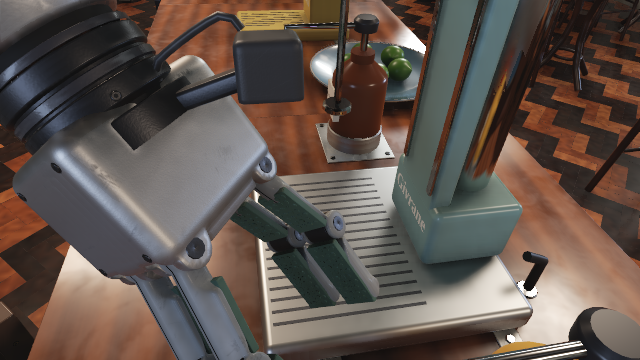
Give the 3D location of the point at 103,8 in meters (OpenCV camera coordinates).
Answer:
(-0.082, -0.065, 0.152)

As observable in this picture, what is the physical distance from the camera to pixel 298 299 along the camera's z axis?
0.37 metres

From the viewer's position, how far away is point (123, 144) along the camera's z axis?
14.0 cm

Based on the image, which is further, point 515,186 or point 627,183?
point 627,183

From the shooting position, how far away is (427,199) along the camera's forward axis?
37.2 centimetres

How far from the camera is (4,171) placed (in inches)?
74.87

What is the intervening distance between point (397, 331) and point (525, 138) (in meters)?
2.27

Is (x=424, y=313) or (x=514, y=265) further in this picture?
(x=514, y=265)

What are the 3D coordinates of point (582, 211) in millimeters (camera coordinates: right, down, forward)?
(337, 40, 519)

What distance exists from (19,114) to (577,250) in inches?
20.80

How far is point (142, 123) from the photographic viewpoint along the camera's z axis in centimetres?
14.3

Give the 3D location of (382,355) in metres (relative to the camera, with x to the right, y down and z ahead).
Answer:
(0.056, 0.157, 0.362)

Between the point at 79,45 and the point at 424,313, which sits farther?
the point at 424,313

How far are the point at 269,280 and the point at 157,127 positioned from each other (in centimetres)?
26.2

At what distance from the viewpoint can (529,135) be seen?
2.33 metres

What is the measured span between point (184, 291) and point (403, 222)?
31.7 centimetres

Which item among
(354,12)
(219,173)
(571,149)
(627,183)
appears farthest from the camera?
(571,149)

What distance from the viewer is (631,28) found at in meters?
3.86

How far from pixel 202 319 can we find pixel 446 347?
286 mm

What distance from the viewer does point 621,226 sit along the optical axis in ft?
5.86

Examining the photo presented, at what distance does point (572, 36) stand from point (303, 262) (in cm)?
429.0

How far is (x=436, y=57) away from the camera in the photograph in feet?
1.09

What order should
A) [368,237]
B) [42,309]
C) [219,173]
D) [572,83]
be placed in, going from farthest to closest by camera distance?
[572,83] > [42,309] > [368,237] > [219,173]
